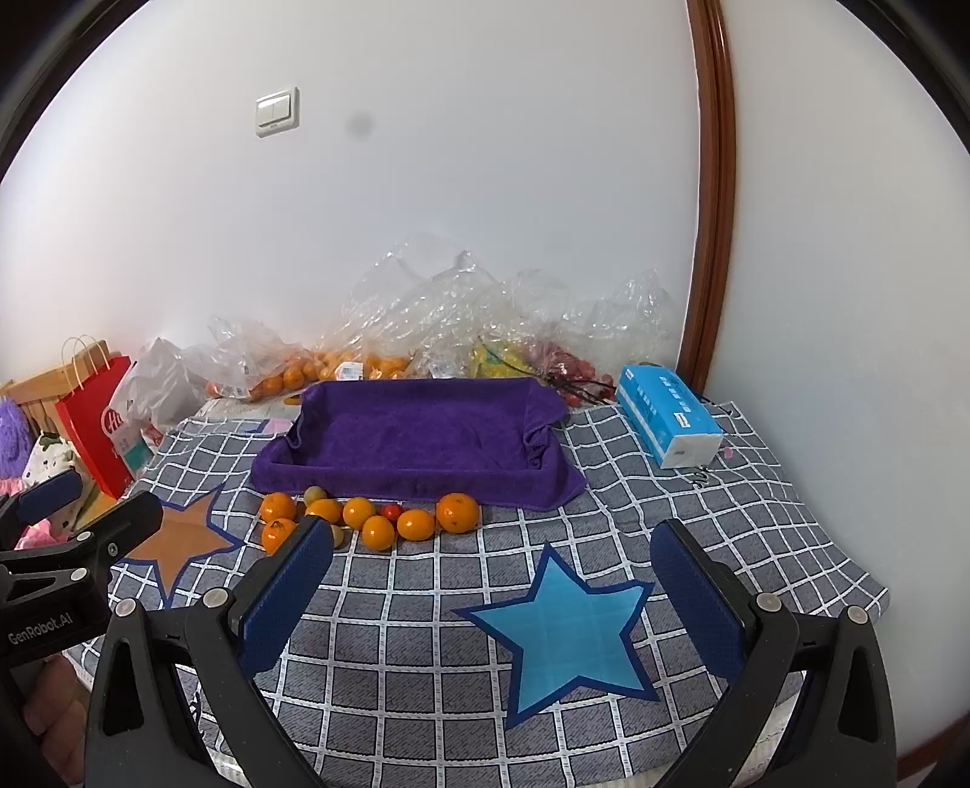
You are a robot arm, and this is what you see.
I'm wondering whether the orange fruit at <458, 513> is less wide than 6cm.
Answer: yes
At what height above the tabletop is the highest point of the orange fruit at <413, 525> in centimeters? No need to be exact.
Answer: 2cm
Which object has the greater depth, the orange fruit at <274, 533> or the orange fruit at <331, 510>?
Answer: the orange fruit at <331, 510>
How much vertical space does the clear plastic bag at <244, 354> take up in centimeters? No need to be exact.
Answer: 14cm
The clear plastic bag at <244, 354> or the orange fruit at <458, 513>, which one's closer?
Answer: the orange fruit
